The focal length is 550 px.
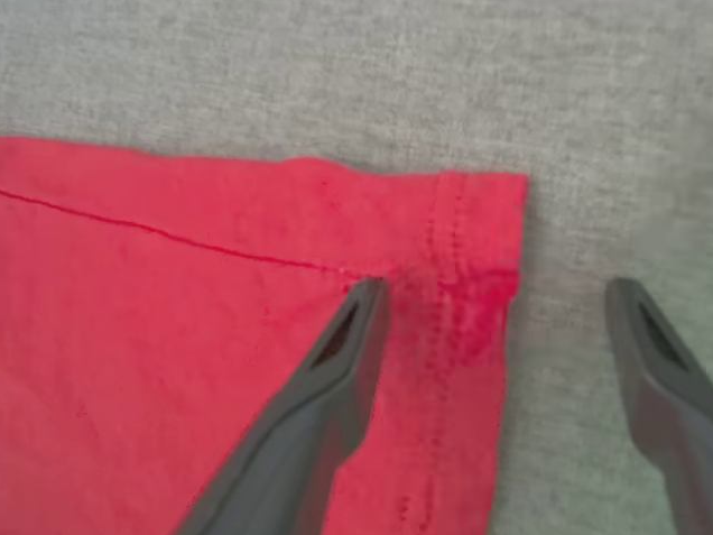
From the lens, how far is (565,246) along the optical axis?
99 millimetres

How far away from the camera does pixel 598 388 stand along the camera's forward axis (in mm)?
97

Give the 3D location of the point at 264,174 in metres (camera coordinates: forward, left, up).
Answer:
(0.131, 0.020, 0.021)

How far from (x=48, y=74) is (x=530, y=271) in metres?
0.139

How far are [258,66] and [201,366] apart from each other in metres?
0.070

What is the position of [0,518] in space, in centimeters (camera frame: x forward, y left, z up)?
(18.0, 10.0, -7.2)

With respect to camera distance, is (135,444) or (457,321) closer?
(457,321)

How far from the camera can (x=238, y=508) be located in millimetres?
69

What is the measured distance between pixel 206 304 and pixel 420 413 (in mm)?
58

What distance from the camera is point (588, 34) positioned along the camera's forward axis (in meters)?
0.097

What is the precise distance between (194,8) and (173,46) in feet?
0.034

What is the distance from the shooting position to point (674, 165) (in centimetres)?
9.0

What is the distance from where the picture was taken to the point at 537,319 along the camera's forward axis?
10.2 centimetres

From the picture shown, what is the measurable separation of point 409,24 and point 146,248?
0.273 feet

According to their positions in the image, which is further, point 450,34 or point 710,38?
point 450,34

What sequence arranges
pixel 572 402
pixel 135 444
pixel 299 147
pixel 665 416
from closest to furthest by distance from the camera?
pixel 665 416 → pixel 572 402 → pixel 299 147 → pixel 135 444

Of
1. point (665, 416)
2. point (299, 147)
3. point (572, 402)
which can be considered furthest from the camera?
point (299, 147)

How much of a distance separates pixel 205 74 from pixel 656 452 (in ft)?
0.411

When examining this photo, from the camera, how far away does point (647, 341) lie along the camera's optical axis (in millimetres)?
78

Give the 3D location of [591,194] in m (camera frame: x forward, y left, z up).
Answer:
(0.097, -0.044, 0.014)

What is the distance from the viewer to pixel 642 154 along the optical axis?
9.3cm

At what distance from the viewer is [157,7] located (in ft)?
0.483

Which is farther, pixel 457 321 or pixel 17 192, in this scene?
pixel 17 192
